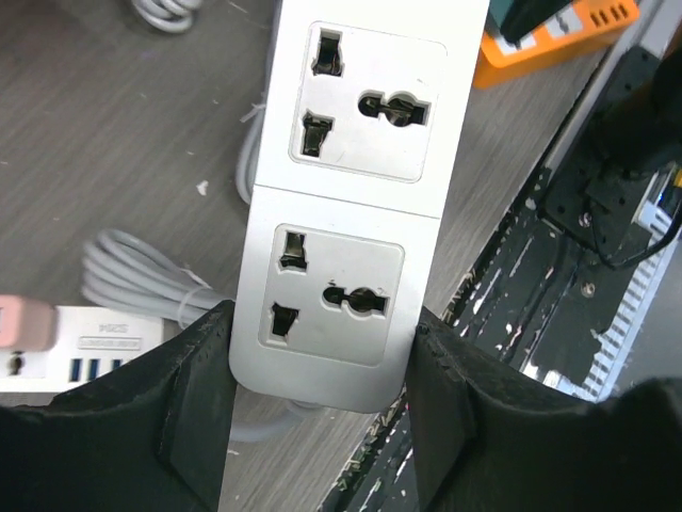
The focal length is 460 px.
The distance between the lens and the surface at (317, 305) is 0.120 metres.
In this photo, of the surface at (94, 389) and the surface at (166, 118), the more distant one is the surface at (166, 118).
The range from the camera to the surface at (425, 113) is 0.113 metres.
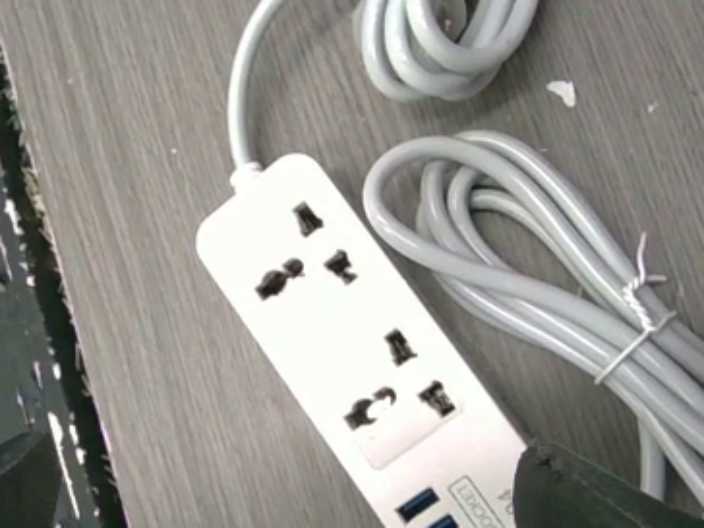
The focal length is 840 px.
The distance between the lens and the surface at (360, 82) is 0.296 metres.
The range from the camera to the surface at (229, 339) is 0.295 metres.
